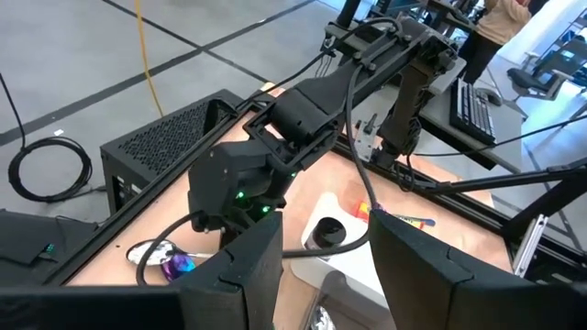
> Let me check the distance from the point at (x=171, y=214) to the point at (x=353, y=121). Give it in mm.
I get 2025 millimetres.
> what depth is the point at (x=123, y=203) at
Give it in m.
1.014 metres, roughly.
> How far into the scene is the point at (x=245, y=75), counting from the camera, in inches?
The depth is 103.8 inches.
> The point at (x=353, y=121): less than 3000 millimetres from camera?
Yes.
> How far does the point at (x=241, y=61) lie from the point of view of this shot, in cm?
I'd estimate 277.9 centimetres.
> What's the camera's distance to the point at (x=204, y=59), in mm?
Close to 2619 millimetres.
